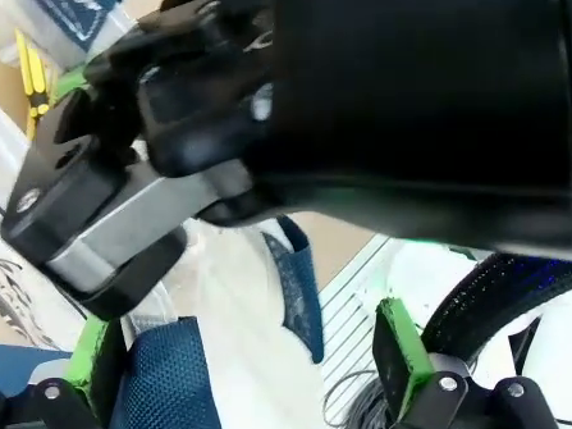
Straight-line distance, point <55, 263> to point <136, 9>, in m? 0.357
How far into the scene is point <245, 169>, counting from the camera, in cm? 6.9
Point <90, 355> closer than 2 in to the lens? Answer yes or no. No
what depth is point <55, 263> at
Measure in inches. 2.8
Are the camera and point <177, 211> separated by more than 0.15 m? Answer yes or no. No
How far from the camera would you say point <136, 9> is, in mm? 363
